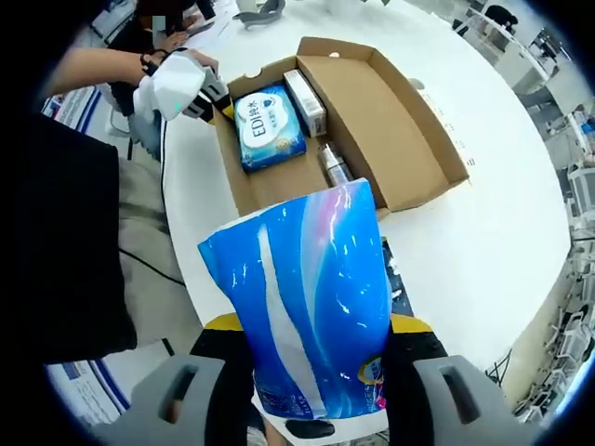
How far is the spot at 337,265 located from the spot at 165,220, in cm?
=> Approximately 38.8 cm.
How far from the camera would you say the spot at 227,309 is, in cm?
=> Looks like 28.5 cm.
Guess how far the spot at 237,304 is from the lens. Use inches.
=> That's 2.9 in.
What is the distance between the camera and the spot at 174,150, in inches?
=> Maybe 12.7 in.
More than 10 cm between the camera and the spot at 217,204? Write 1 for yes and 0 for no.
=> 1
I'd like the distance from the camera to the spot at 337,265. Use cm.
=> Roughly 7.2 cm from the viewpoint.
